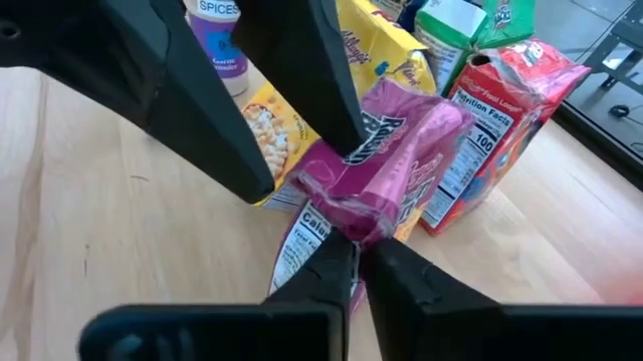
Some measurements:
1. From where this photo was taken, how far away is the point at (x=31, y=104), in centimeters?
24.7
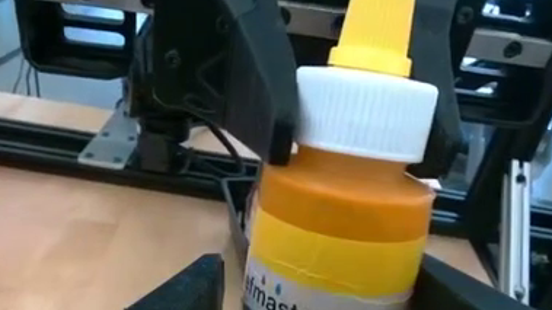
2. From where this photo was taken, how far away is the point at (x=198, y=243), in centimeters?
44.3
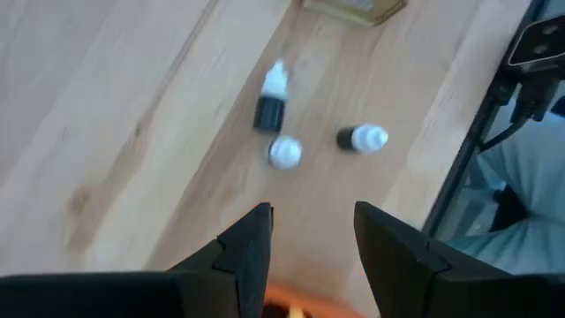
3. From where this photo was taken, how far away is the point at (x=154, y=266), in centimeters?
19.3
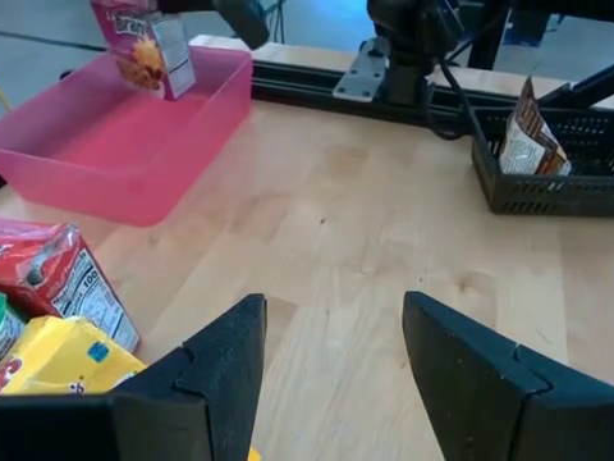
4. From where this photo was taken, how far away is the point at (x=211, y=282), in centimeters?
33.2
